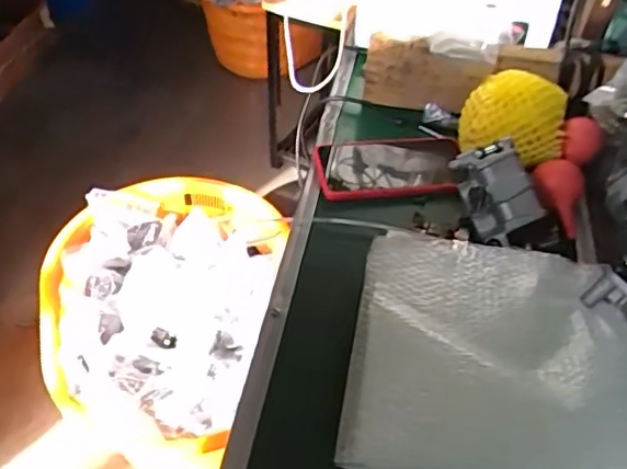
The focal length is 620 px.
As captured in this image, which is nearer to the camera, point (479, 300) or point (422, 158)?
point (479, 300)

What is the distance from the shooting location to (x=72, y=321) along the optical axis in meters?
1.062

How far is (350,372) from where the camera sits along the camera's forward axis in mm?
455

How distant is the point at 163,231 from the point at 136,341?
275 millimetres

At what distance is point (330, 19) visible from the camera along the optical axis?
54.94 inches

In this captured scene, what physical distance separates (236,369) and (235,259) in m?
0.263

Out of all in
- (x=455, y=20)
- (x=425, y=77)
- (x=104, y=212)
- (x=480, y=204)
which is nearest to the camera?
(x=480, y=204)

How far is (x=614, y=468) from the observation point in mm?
376

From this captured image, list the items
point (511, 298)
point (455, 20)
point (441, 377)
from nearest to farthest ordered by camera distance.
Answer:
point (441, 377) → point (511, 298) → point (455, 20)

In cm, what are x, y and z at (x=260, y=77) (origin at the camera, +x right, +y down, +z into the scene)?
(-17.9, -53.0, 207.7)

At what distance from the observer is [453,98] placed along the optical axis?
0.700m

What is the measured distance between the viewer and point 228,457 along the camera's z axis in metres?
0.437

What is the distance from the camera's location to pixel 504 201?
550 millimetres

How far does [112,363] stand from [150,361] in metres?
0.061

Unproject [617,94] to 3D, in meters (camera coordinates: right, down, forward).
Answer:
(0.296, -0.136, 0.599)

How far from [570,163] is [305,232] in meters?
0.277

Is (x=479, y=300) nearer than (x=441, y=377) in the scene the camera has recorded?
No

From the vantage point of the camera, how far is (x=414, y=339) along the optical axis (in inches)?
17.26

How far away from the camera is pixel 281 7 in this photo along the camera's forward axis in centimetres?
144.5

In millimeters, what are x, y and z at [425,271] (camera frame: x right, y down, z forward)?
(92, 30, 503)

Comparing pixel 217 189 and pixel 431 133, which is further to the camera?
pixel 217 189

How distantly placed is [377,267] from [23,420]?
1036mm

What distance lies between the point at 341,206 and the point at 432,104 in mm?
190
